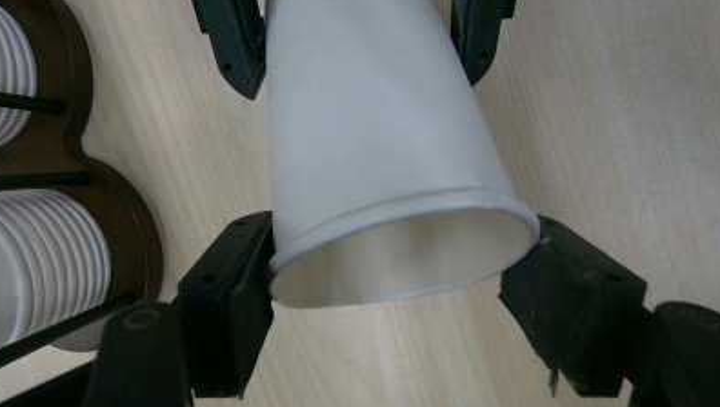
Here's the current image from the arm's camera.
Out of point (6,300) and the cup at (400,255), closest to the camera is the cup at (400,255).
The direct distance between point (380,24) and the cup at (400,255) works out to 5.6 cm.
Point (380,24) appears at a camera distance of 7.8 cm.
The depth of point (271,402) is 20.0 cm.
Point (151,262) appears at a camera distance of 19.7 cm.
The 3D distance between point (593,28) and point (6,300) comes to 25.2 cm.
The distance from point (64,142) to point (271,402) is 16.9 cm.
The image puts point (593,28) at a depth of 15.3 cm.
